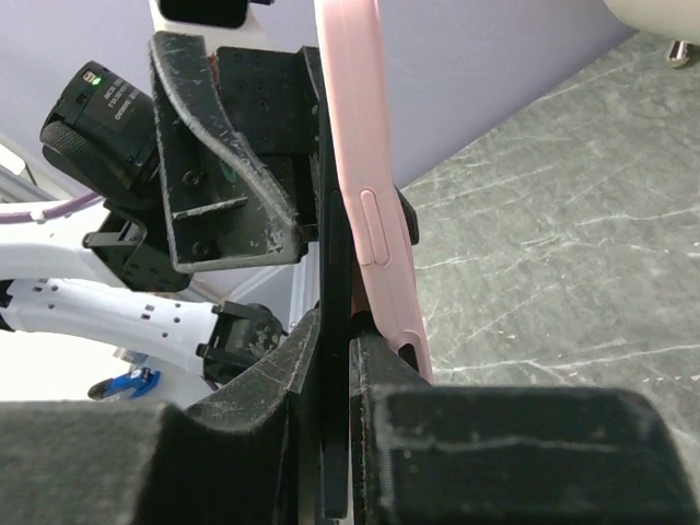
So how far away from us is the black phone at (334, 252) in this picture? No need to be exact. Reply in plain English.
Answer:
The camera is 115 millimetres from the black phone at (334, 252).
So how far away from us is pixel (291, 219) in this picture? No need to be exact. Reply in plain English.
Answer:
The camera is 150 millimetres from pixel (291, 219).
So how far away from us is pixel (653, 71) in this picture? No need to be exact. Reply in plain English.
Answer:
The camera is 492 millimetres from pixel (653, 71).
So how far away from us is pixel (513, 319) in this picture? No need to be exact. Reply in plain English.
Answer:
The camera is 440 millimetres from pixel (513, 319).
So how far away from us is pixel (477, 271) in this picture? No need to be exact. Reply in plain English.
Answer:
The camera is 503 millimetres from pixel (477, 271).
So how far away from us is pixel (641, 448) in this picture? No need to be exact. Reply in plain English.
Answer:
The camera is 31 millimetres from pixel (641, 448).
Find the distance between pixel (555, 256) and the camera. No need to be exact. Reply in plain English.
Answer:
The camera is 447 millimetres from pixel (555, 256).
